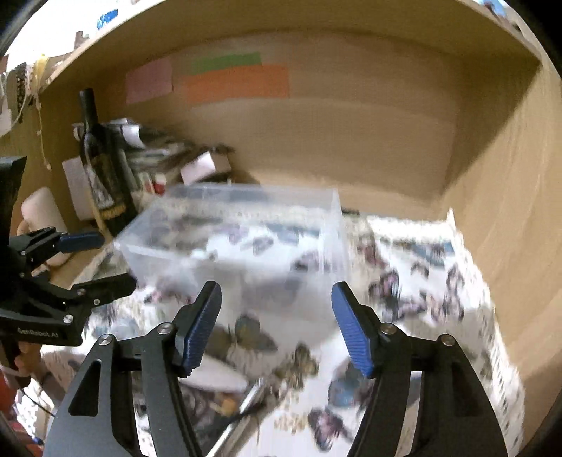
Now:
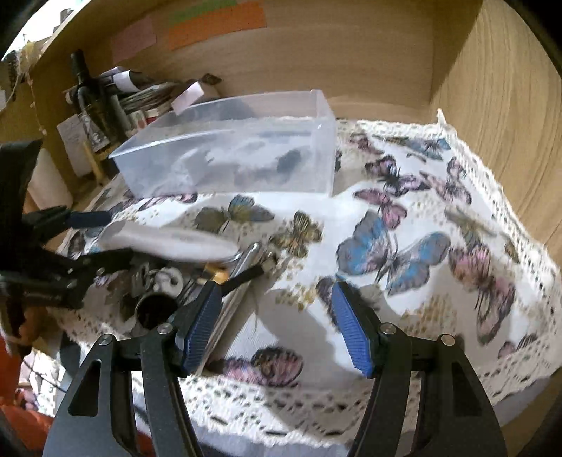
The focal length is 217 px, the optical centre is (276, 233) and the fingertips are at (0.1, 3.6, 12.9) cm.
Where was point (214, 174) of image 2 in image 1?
[221, 280]
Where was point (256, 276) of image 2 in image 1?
[259, 408]
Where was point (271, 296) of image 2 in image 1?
[271, 421]
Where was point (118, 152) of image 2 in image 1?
[123, 241]
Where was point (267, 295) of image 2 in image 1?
[267, 420]
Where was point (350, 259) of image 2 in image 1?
[339, 392]
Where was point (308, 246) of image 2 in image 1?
[305, 380]
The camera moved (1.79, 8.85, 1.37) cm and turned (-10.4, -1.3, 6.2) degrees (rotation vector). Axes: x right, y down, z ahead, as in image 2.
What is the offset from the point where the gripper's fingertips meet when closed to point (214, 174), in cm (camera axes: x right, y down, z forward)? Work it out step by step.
Match in image 1: (221, 280)
Lens distortion: too large to triangulate
Estimated depth ≈ 21.2 cm
Right of the camera ≈ -6.3 cm
Down from the camera ≈ -6.1 cm
From the fingertips = (right, down, depth) - fingertips = (-6.3, -6.1, 21.2) - (0.1, 3.6, 12.9) = (-6.4, -9.7, 8.3) cm
Between the fingers? no
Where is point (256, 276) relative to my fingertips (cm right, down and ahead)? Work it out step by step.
Match in image 1: (259, 408)
Lens distortion: too large to triangulate
Estimated depth ≈ 14.6 cm
Right of the camera = (x - centre x) · depth / focal length = (256 - 276) · 14.6 / 217 = -1.3 cm
Down from the camera = (y - centre y) · depth / focal length = (276 - 233) · 14.6 / 217 = 2.9 cm
From the fingertips = (right, down, depth) - fingertips = (-1.3, 2.9, 14.6) - (0.1, 3.6, 12.9) = (-1.4, -0.7, 1.7) cm
Between the fingers? no
